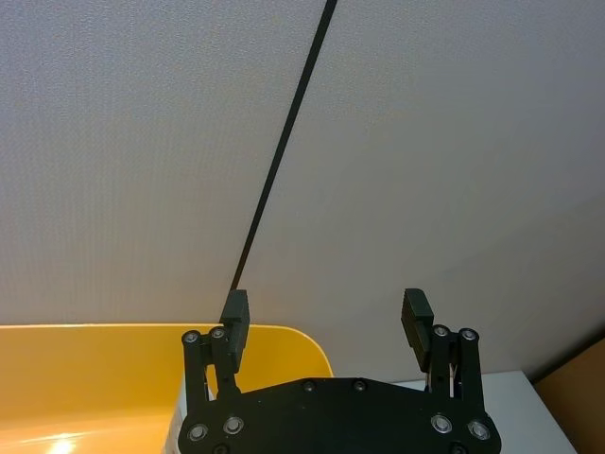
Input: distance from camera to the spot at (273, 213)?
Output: 20.0 cm
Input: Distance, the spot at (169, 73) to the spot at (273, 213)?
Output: 8.6 cm
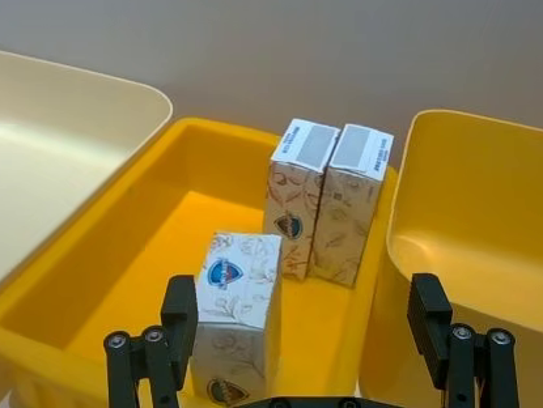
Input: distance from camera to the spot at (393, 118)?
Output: 39.7 cm
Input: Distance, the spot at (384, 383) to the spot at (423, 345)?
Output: 13.7 cm
